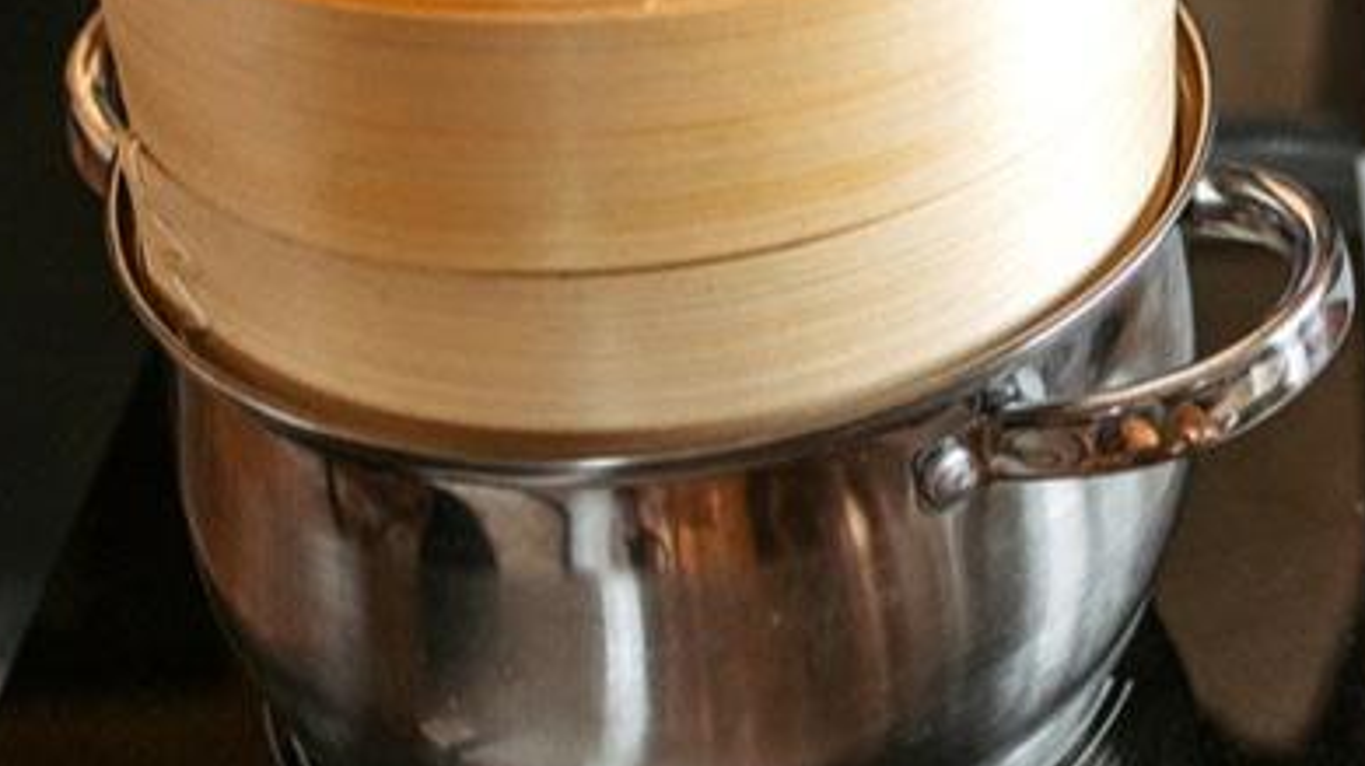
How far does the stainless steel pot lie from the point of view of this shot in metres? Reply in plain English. Roughly 0.858 m.
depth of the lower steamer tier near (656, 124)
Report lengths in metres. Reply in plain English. The lower steamer tier near (656, 124) sits about 0.811 m away.
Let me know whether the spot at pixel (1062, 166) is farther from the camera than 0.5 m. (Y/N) Y
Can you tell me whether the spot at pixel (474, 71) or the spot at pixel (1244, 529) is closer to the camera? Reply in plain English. The spot at pixel (474, 71).
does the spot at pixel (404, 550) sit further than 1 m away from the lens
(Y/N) N
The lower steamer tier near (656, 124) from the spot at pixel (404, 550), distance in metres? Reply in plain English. Approximately 0.112 m.
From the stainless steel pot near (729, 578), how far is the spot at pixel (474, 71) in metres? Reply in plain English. My estimate is 0.115 m.
